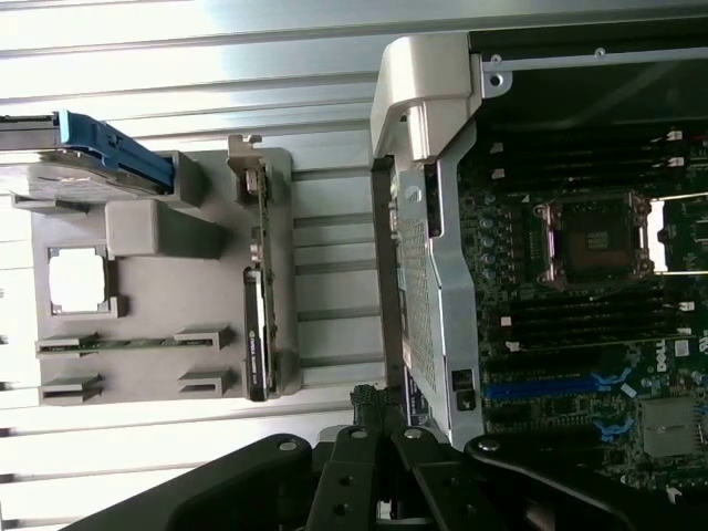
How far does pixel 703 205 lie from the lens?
0.355m

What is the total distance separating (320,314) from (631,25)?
0.905ft

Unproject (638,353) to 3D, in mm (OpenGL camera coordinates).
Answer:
(237, -68, -357)

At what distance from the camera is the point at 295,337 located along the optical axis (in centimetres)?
36.6

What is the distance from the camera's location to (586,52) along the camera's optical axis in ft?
0.664

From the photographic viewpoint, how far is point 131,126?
37.0cm

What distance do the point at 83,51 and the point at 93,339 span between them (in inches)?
9.66

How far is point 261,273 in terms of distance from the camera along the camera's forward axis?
289 millimetres

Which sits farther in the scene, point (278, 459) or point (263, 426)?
point (263, 426)

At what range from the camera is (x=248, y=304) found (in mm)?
288

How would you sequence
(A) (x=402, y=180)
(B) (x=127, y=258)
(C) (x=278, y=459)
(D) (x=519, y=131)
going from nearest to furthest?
(C) (x=278, y=459) < (A) (x=402, y=180) < (D) (x=519, y=131) < (B) (x=127, y=258)

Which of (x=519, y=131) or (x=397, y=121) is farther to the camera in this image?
(x=519, y=131)

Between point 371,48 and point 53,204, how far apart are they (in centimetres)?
28.2

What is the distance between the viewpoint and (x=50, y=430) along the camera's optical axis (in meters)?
0.372

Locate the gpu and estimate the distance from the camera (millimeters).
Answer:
(258, 300), 288 millimeters

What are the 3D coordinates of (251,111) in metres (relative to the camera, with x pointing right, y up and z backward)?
(-0.086, 0.136, -0.369)

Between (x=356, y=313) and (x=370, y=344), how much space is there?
0.029 m

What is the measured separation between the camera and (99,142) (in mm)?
221
